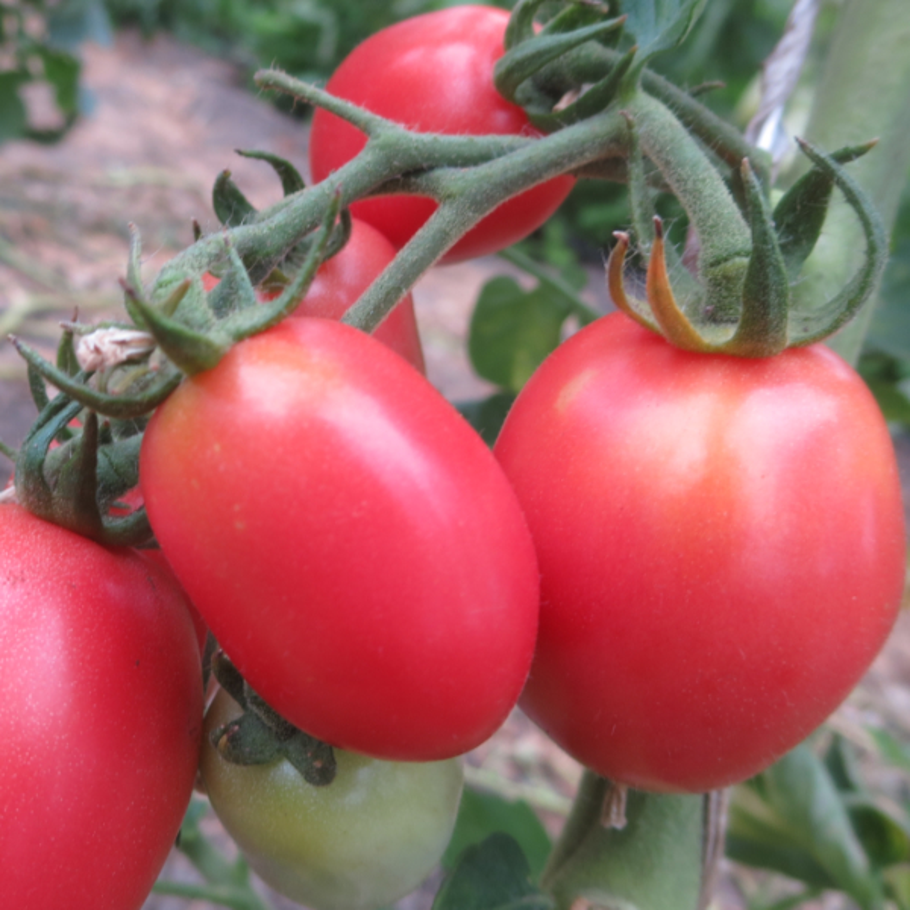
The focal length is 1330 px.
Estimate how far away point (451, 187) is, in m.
0.203
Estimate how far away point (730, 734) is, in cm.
18.7
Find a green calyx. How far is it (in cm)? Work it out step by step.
Pixel: (762, 272)
Edges: (646, 326), (874, 211)
Span in pixels = √((874 - 646)² + (326 - 211)²) = 255 px
Real span ≈ 3.6 cm
Depth = focal length × real span / span in pixels = 1330 × 3.6 / 255 = 18.8 cm
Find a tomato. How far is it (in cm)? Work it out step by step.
Pixel: (701, 551)
Edges: (701, 355), (701, 787)
Span in pixels = 787 - 355 = 432 px
Real span ≈ 6.0 cm
Depth = focal length × real span / span in pixels = 1330 × 6.0 / 432 = 18.5 cm
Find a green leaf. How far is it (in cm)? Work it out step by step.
Pixel: (821, 821)
Edges: (781, 759), (872, 906)
Span in pixels = √((872 - 781)² + (906 - 759)²) = 173 px
Real span ≈ 4.0 cm
Depth = focal length × real span / span in pixels = 1330 × 4.0 / 173 = 30.8 cm
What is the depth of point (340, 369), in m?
0.170
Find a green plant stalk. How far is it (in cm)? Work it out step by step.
Pixel: (480, 202)
Edges: (343, 320), (613, 111)
Span in pixels = √((613 - 343)² + (320 - 111)²) = 341 px
Real span ≈ 5.2 cm
Depth = focal length × real span / span in pixels = 1330 × 5.2 / 341 = 20.3 cm
